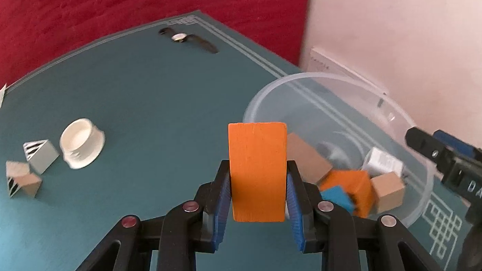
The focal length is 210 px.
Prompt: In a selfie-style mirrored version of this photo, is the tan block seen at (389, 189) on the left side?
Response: yes

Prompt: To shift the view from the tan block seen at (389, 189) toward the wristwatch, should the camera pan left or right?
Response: left

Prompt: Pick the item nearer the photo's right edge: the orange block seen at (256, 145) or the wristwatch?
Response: the orange block

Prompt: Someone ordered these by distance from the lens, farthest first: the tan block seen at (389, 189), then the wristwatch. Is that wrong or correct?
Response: wrong

